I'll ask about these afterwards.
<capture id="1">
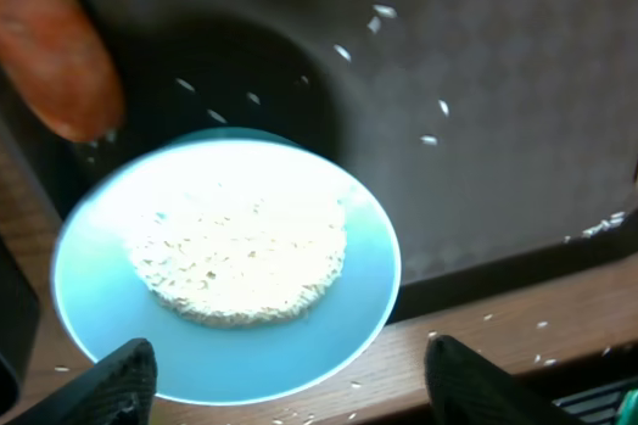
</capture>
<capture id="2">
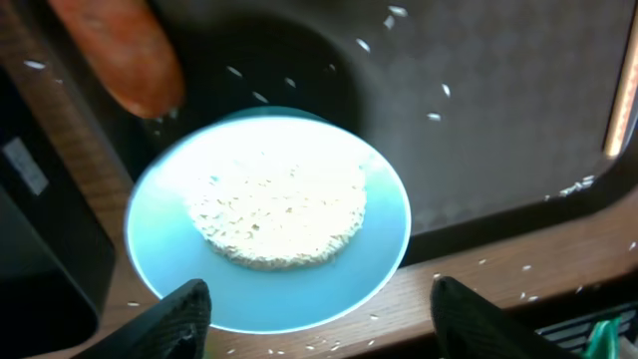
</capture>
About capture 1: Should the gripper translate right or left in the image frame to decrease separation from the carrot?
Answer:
left
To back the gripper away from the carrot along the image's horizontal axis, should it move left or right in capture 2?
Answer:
right
